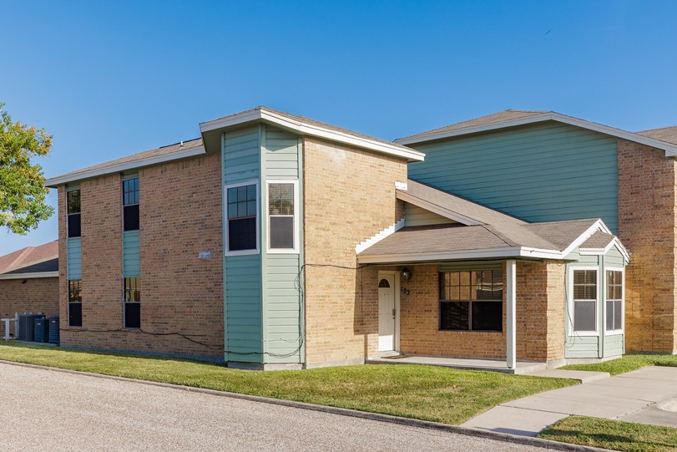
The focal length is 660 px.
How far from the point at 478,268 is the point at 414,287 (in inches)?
71.7

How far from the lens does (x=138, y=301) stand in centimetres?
1954

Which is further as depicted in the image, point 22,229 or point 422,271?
point 22,229

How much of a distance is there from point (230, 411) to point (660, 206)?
13.7 meters

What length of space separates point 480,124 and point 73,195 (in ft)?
44.6

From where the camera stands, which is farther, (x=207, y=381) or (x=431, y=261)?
(x=431, y=261)

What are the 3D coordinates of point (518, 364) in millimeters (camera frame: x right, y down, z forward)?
(4085, 3149, 15102)

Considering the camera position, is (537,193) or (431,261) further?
(537,193)

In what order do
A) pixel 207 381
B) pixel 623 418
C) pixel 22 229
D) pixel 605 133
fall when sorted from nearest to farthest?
pixel 623 418
pixel 207 381
pixel 605 133
pixel 22 229

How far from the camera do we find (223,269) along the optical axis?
16.3 m

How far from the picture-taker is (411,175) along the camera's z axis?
23512 millimetres

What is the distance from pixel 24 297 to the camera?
1015 inches

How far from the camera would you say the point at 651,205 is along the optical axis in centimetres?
1873

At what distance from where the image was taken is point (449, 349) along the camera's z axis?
16.9 metres

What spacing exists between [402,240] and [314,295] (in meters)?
2.81

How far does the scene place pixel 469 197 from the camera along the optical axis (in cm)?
2197

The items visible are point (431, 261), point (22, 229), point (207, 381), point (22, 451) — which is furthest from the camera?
point (22, 229)

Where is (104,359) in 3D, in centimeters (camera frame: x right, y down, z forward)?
(-622, 355, 1729)

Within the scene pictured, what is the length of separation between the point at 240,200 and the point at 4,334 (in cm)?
1631

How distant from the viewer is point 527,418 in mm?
9781

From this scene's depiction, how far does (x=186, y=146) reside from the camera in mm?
18845

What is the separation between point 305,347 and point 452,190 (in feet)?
30.8

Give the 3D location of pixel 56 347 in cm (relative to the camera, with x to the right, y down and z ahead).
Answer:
(-938, 402, 2155)
